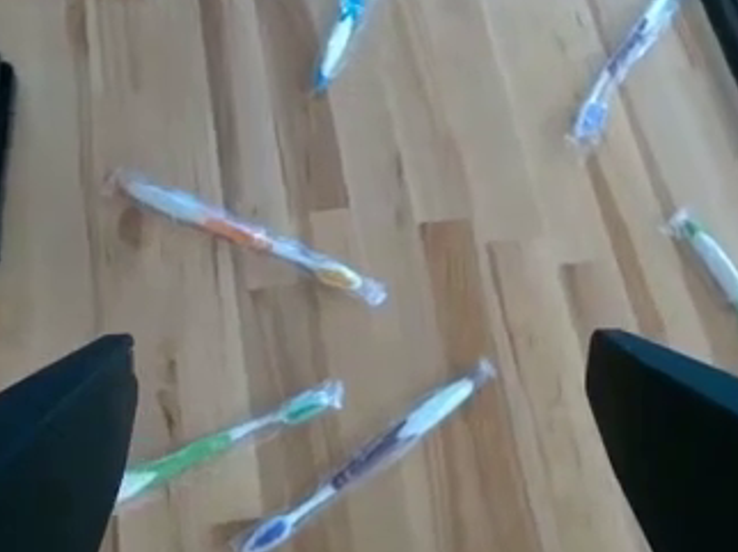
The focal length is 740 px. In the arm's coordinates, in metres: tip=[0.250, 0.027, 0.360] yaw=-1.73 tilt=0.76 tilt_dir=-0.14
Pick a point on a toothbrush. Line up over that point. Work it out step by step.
Toothbrush: pixel (445, 399)
Where the gripper would land: (333, 500)
Error right in the image ≈ 0.072 m
Error up in the image ≈ 0.060 m
Image right, in the arm's axes = (cos(yaw), sin(yaw)) = (cos(-1.73), sin(-1.73)) = (-0.159, -0.987)
Image up, in the arm's axes = (-sin(yaw), cos(yaw)) = (0.987, -0.159)
Move = error right * image right + error up * image up = 0.072 * (-0.159, -0.987) + 0.060 * (0.987, -0.159) = (0.048, -0.081) m
Target = tip + move = (0.250, 0.027) + (0.048, -0.081) = (0.298, -0.054) m
Length of the move = sqrt(0.048^2 + (-0.081)^2) = 0.094 m
Already lined up (within 0.02 m)? 0.094 >= 0.02, so no
